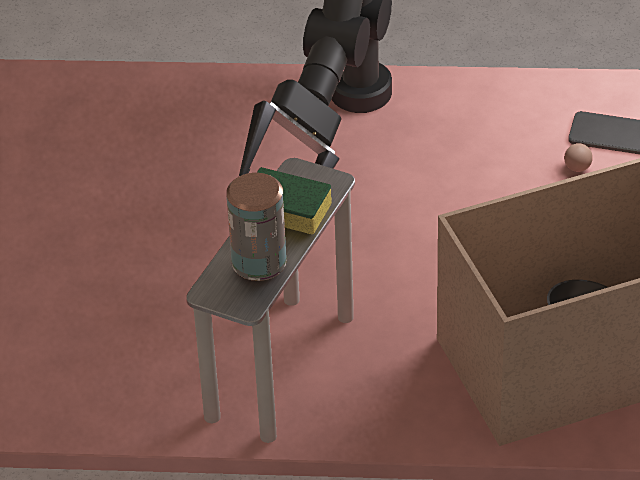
**Checking: how far is the ball at <578, 157> from my camera right now? Roughly is fine.**
3.1 meters

**Which of the two, the can at <256, 226> or the spot at <109, 198>, is further from the camera?**
the spot at <109, 198>

**Tell me how much more distant the spot at <595, 61> is than the spot at <188, 165>. Roughly is fine.**
1.4 meters

